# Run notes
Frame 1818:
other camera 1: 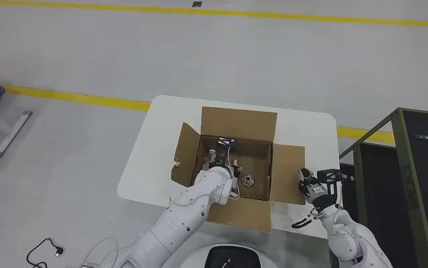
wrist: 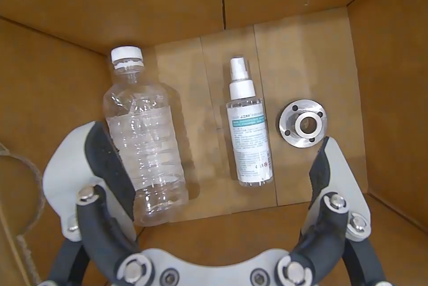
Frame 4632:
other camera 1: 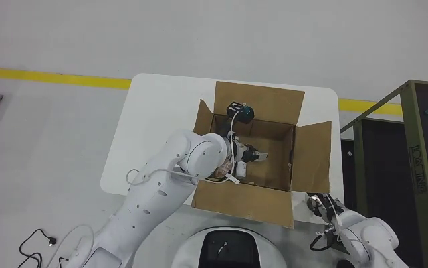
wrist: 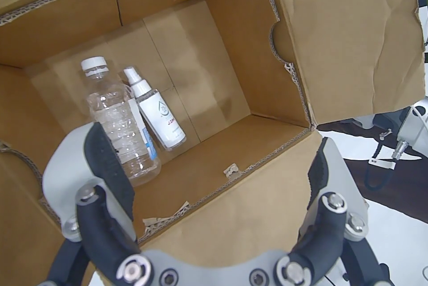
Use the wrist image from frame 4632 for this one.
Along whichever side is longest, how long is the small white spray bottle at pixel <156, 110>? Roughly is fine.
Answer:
0.14 m.
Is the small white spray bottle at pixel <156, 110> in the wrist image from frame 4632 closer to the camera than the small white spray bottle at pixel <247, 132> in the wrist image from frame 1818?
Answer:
Nope.
